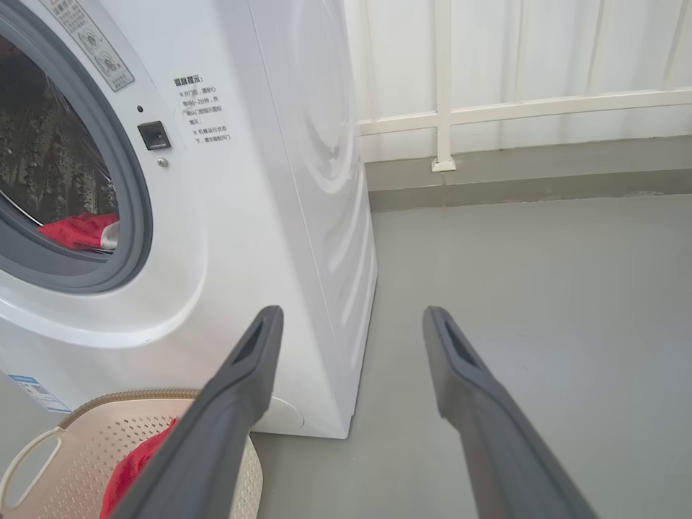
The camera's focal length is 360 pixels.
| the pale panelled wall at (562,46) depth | 86cm |
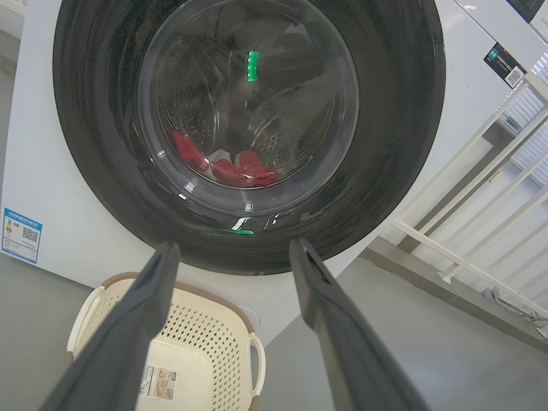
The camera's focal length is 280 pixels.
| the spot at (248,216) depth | 43cm |
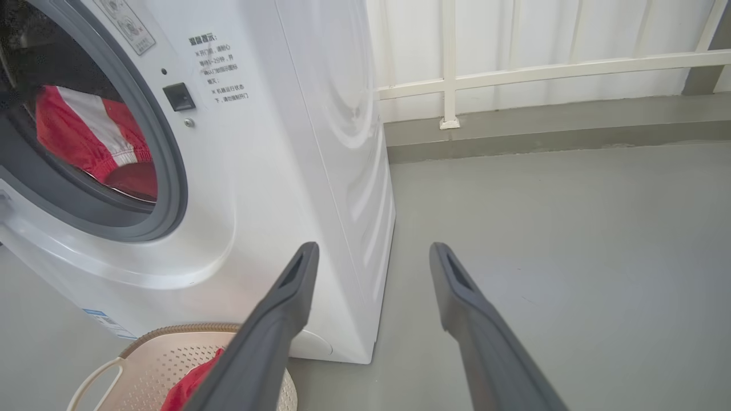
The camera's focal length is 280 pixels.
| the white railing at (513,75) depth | 86cm |
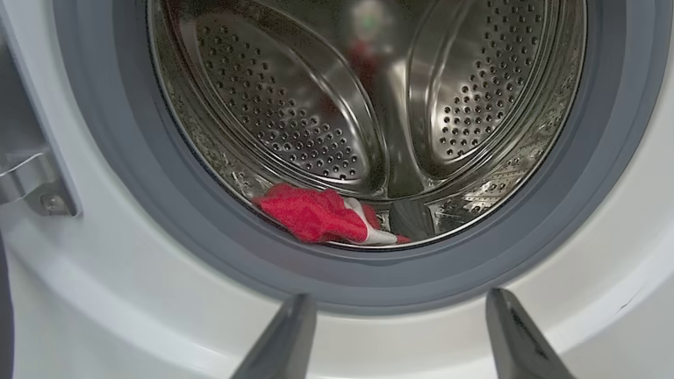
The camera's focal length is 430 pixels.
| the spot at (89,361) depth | 31cm |
